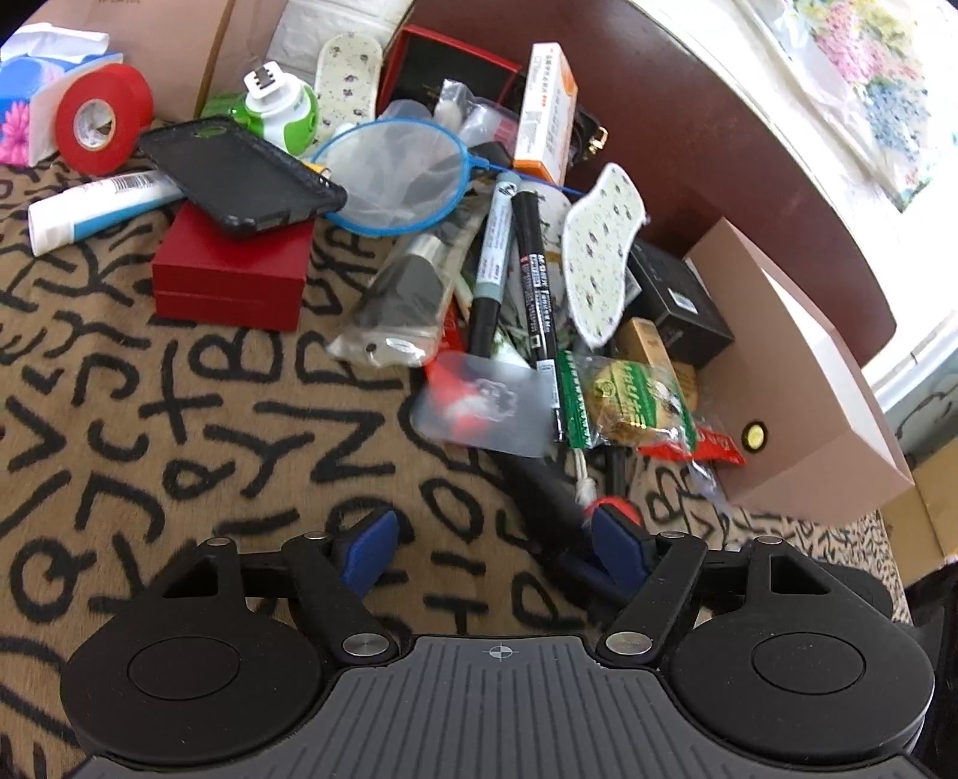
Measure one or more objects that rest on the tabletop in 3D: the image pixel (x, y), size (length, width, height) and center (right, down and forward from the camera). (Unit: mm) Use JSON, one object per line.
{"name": "red box", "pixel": [200, 272], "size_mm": [71, 42, 37], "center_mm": [-112, -53, 175]}

